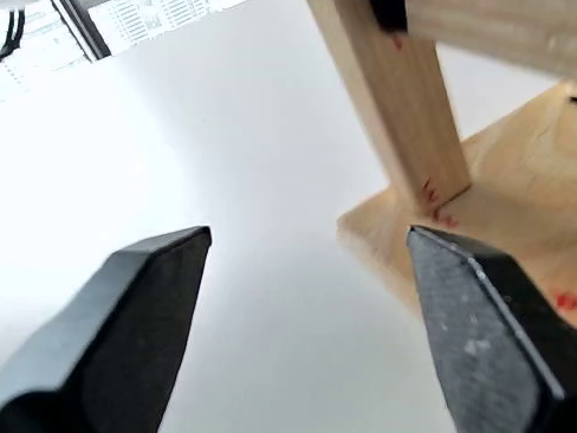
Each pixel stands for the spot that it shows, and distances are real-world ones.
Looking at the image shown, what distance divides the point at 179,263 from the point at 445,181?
166 millimetres

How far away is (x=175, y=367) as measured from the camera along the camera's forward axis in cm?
8.4

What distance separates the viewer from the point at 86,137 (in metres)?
0.389

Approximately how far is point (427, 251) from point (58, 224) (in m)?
0.300

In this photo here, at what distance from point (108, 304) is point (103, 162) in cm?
32.2

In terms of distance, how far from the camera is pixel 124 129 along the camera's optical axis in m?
0.381

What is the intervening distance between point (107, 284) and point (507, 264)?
2.92 inches

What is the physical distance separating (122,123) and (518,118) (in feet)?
1.209

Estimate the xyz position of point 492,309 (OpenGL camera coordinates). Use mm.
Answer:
(35, -16, -59)

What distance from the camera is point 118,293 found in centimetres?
6.4

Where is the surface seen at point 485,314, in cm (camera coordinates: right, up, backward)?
(3.4, -1.7, -6.1)

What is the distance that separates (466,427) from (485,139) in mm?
215

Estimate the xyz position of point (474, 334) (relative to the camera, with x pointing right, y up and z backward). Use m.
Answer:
(0.034, -0.022, -0.064)

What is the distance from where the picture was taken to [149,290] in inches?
2.79

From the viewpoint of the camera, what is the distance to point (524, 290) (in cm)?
6.0

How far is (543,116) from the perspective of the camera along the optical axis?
0.234 metres

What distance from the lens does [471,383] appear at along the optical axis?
0.065 meters

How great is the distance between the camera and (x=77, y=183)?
1.082 ft
